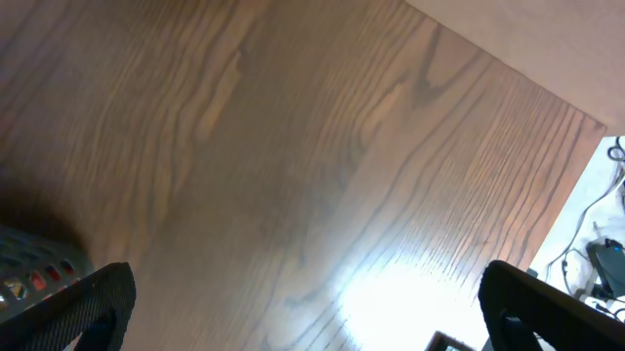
What is the distance between the camera and the point at x=545, y=38?
0.333m
Would you say the point at x=519, y=249 lies more than 0.55m from where the camera is? Yes or no?
no
Distance of the point at x=576, y=159 from the lens?
0.418m
what is distance of the point at x=293, y=179 to the camera
0.396m
